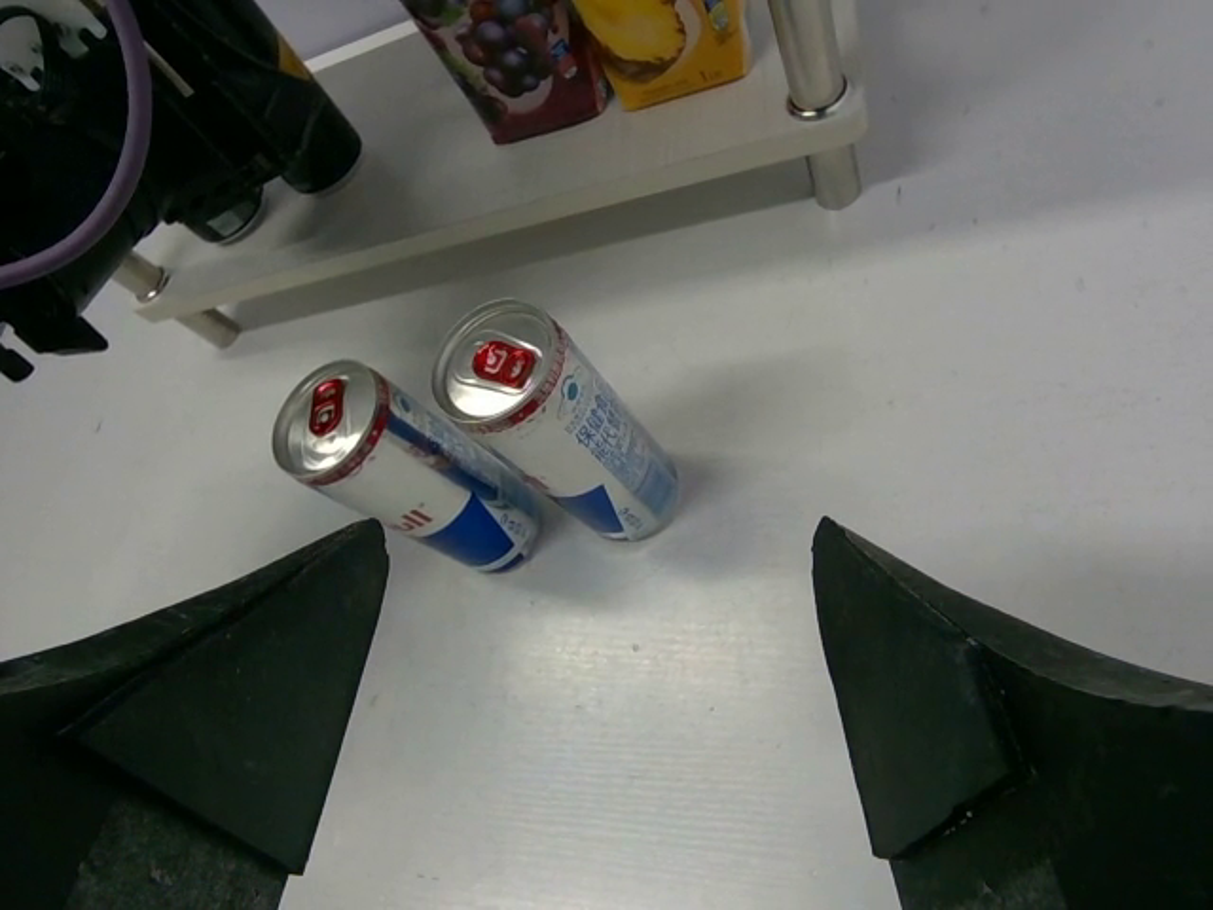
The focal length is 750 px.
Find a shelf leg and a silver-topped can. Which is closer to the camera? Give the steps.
Shelf leg: pixel (806, 36), depth ≈ 31.3 cm
Silver-topped can: pixel (516, 383), depth ≈ 25.6 cm
Depths: 25.6 < 31.3
Closer to the camera: silver-topped can
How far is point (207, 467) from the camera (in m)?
0.515
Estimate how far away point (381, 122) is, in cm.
48.9
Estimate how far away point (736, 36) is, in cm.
35.7
